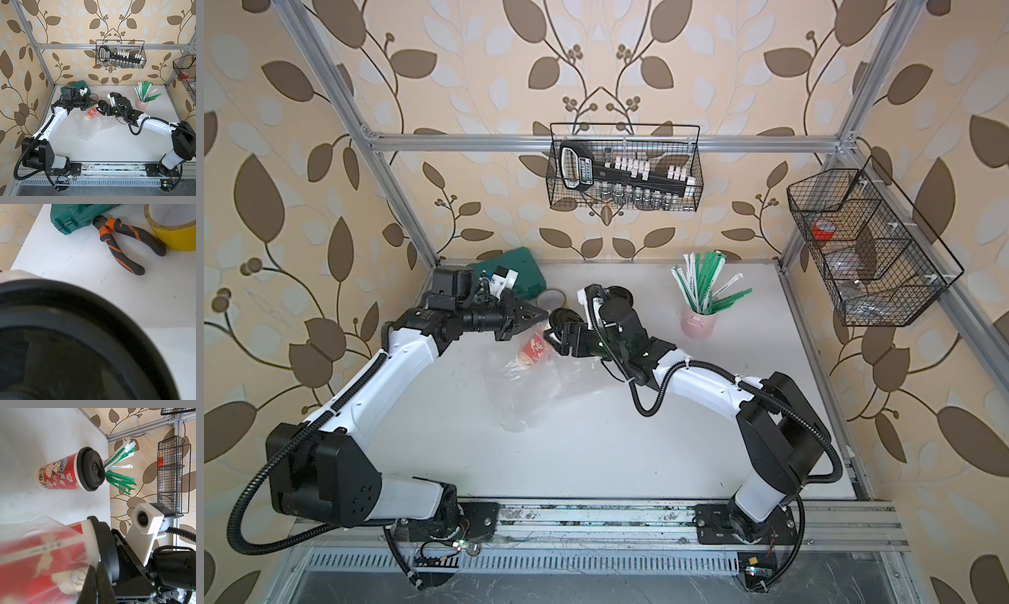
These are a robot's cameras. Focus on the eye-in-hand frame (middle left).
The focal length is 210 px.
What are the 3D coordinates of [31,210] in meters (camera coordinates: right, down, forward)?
(-0.205, -0.270, 0.611)

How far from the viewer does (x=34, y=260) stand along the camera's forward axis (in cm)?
48.1

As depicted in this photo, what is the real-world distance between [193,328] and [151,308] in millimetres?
50

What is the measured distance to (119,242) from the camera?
372mm

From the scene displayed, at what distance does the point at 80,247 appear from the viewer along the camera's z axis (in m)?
0.415

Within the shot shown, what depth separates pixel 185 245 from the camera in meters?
0.306

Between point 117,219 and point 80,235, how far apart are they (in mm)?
86

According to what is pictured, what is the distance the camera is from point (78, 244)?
1.380ft

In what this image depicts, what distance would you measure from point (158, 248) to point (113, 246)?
6.2cm

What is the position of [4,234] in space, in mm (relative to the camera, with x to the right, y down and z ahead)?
(-276, -189, 564)

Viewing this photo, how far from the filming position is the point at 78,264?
40.4cm

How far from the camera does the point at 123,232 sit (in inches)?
14.10

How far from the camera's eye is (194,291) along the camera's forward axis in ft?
0.972

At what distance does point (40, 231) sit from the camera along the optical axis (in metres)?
0.510

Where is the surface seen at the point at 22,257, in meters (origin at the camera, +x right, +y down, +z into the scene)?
(-0.194, -0.110, 0.513)
